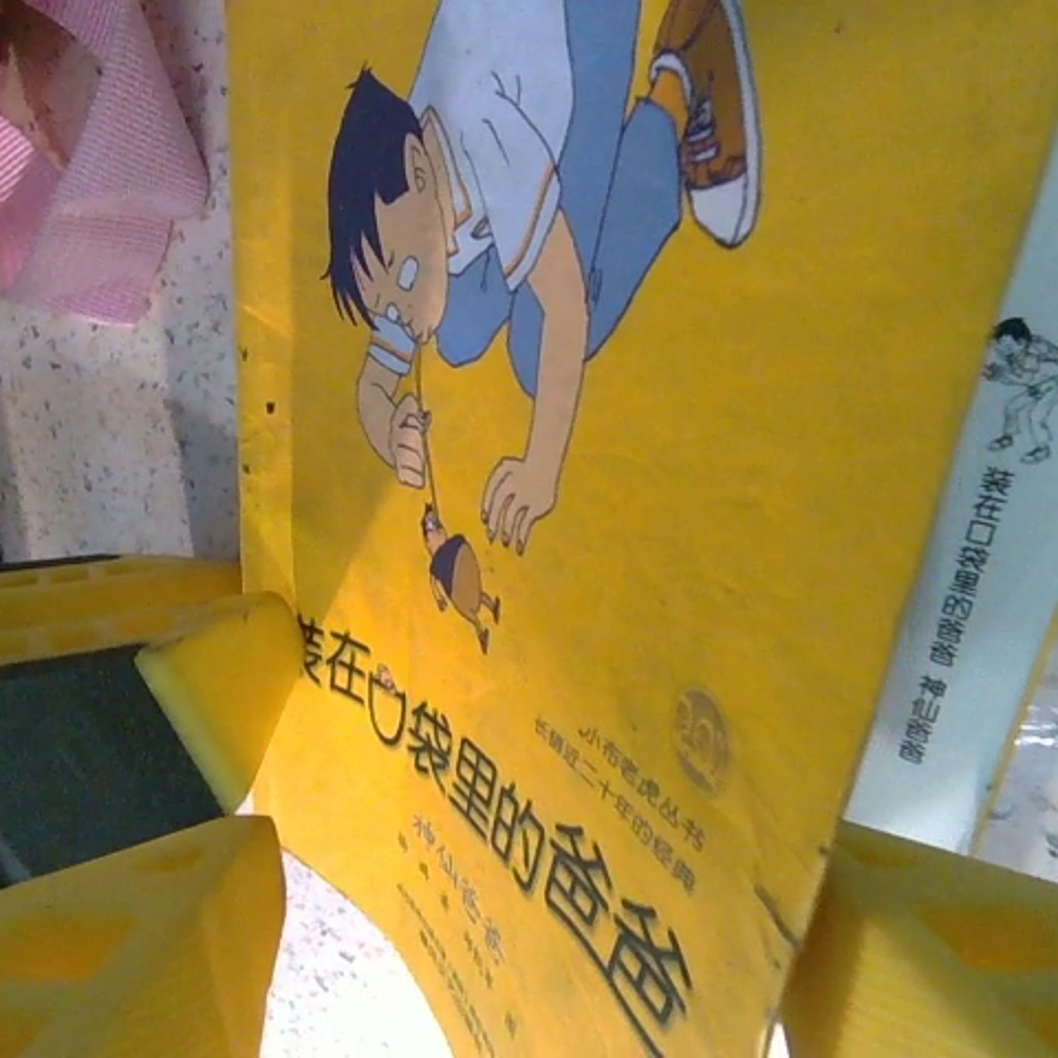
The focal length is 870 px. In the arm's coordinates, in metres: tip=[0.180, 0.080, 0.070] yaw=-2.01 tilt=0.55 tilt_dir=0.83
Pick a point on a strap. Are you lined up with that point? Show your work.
Strap: at (84, 179)
Spot straight below the gripper: (558, 813)
Offset right in the picture ≈ -0.112 m
Offset up in the picture ≈ 0.078 m
Picture right, in the arm's axes = (cos(yaw), sin(yaw)) = (cos(-2.01), sin(-2.01)) = (-0.425, -0.905)
Picture up, in the arm's axes = (-sin(yaw), cos(yaw)) = (0.905, -0.425)
Move = offset right * picture right + offset up * picture up = -0.112 * (-0.425, -0.905) + 0.078 * (0.905, -0.425) = (0.118, 0.068) m
New position = tip + move = (0.180, 0.080) + (0.118, 0.068) = (0.298, 0.148) m
Distance to move = sqrt(0.118^2 + 0.068^2) = 0.136 m
Lined up (within 0.02 m)? 0.136 >= 0.02, so no
